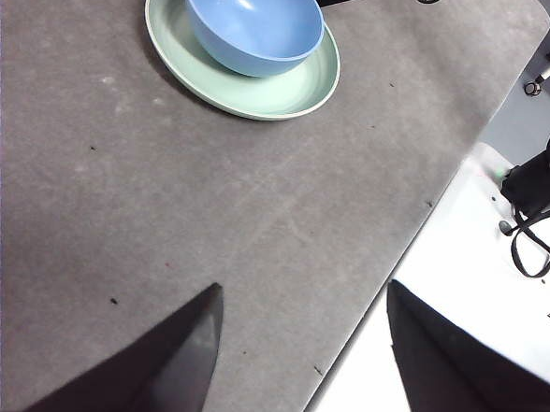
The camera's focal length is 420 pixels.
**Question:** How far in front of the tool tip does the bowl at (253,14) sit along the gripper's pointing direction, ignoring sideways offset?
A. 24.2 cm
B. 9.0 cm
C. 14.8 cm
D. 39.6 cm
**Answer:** D.

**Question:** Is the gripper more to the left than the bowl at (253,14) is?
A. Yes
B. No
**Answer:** B.

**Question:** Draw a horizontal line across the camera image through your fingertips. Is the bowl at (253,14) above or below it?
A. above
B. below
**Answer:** A.

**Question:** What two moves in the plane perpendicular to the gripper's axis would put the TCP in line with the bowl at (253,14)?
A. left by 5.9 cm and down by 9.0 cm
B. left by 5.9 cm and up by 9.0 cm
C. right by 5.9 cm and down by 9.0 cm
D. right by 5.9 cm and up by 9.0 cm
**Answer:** B.

